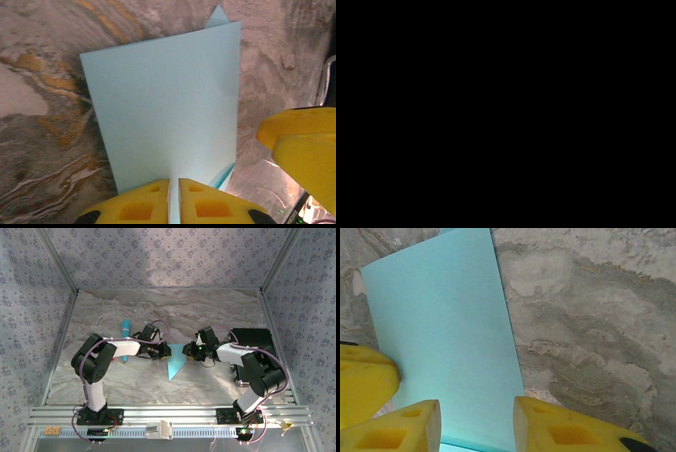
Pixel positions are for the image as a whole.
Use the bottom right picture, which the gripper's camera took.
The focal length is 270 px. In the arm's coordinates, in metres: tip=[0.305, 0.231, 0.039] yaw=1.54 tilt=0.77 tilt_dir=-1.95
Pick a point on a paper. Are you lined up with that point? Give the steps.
Paper: pixel (446, 330)
Where the gripper would land if it went straight down: (514, 386)
Error right in the image ≈ -0.038 m
Error up in the image ≈ 0.018 m
Image right, in the arm's axes = (cos(yaw), sin(yaw)) = (cos(1.54), sin(1.54)) = (0.031, 1.000)
Image up, in the arm's axes = (-sin(yaw), cos(yaw)) = (-1.000, 0.031)
Move = error right × image right + error up × image up = -0.038 × (0.031, 1.000) + 0.018 × (-1.000, 0.031) = (-0.019, -0.037) m
Target = tip + move = (0.305, 0.231) + (-0.019, -0.037) = (0.286, 0.194) m
Distance to move = √((-0.019)² + (-0.037)²) = 0.042 m
Lined up (within 0.02 m)? 0.042 ≥ 0.02, so no
